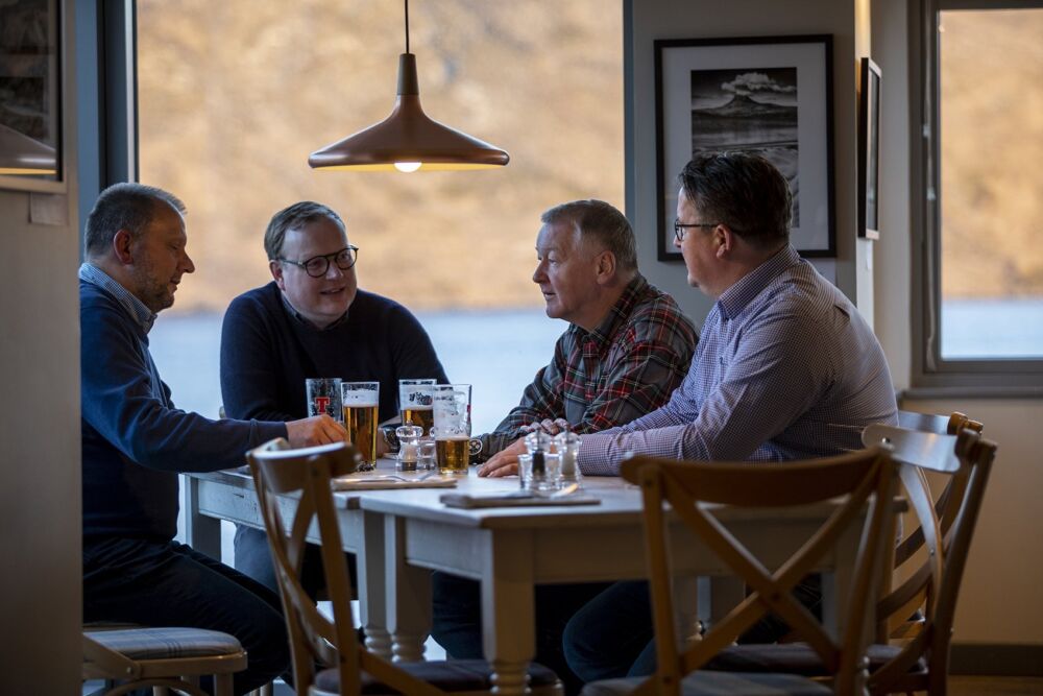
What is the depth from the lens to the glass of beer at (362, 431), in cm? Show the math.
Edges: (360, 381), (360, 470)
Real span across the line of sight ≈ 19.5 cm
Span in pixels = 470 − 381 = 89 px
Focal length ≈ 2900 px
Distance = focal length × real span / span in pixels = 2900 × 19.5 / 89 = 635.4 cm
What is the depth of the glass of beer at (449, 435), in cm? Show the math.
Edges: (452, 384), (452, 475)
Real span across the line of sight ≈ 19.2 cm
Span in pixels = 475 − 384 = 91 px
Distance = focal length × real span / span in pixels = 2900 × 19.2 / 91 = 611.9 cm
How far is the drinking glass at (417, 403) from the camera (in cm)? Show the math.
Edges: (429, 378), (425, 435)
Real span across the line of sight ≈ 12.6 cm
Span in pixels = √((429 − 425)² + (435 − 378)²) = 57 px
Distance = focal length × real span / span in pixels = 2900 × 12.6 / 57 = 641.1 cm
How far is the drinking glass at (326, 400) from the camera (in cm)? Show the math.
Edges: (336, 378), (337, 422)
Real span across the line of sight ≈ 10.1 cm
Span in pixels = √((337 − 336)² + (422 − 378)²) = 44 px
Distance = focal length × real span / span in pixels = 2900 × 10.1 / 44 = 665.7 cm
